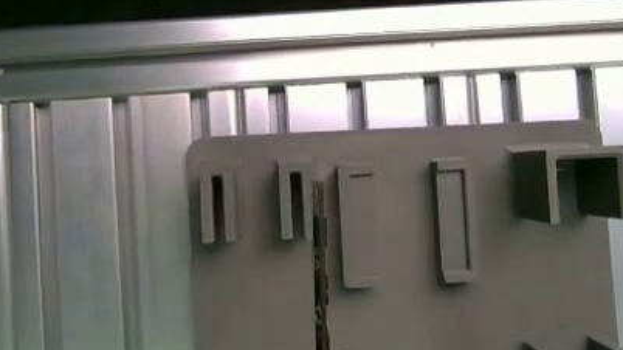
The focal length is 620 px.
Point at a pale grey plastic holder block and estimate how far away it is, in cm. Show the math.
Position in the image: (450, 285)
Edge pixels: (196, 322), (612, 303)
Size in the image = √((612 − 196)² + (322 − 303)²) = 416 px
Physical size ≈ 20.7 cm
Depth = focal length × physical size ÷ size in the image = 620 × 20.7 ÷ 416 = 30.9 cm
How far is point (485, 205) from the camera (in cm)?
30.5
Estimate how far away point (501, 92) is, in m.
0.32
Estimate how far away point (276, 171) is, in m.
0.30
